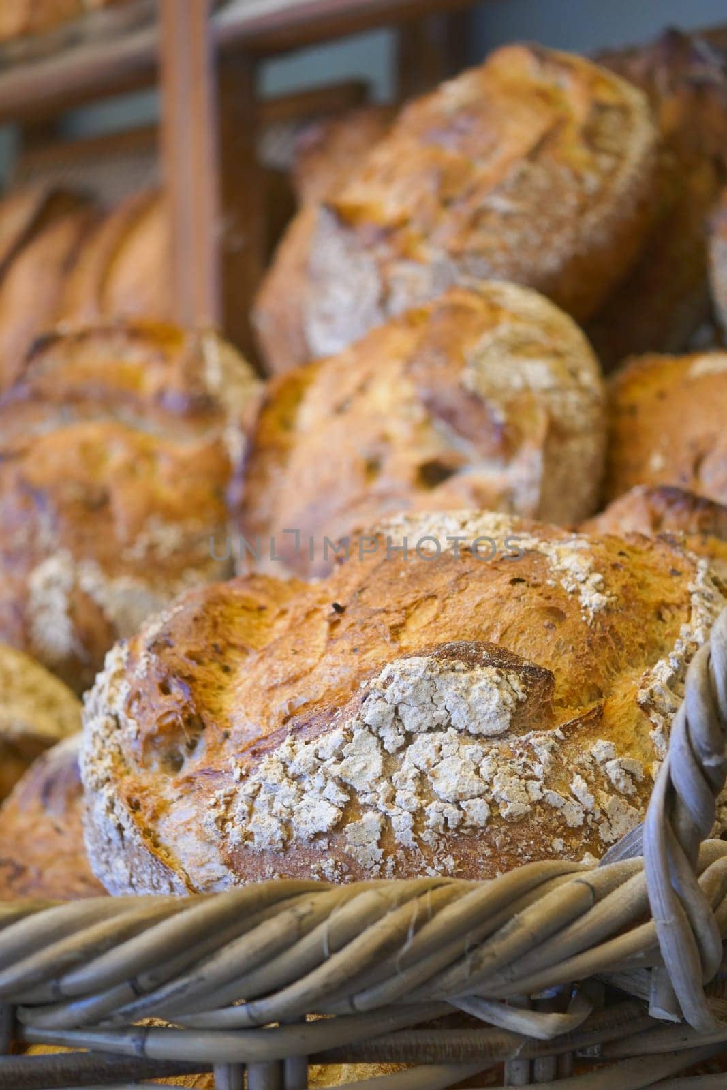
Q: How about the crusty bread loaf at (474, 203), does it exceed 0.37 m across? Yes or no?
A: no
Q: Measure longest side of the crusty bread loaf at (474, 203).
A: 0.260 m or so.
Q: Checking: how far is the crusty bread loaf at (474, 203) from my camera right now?
A: 0.943 m.
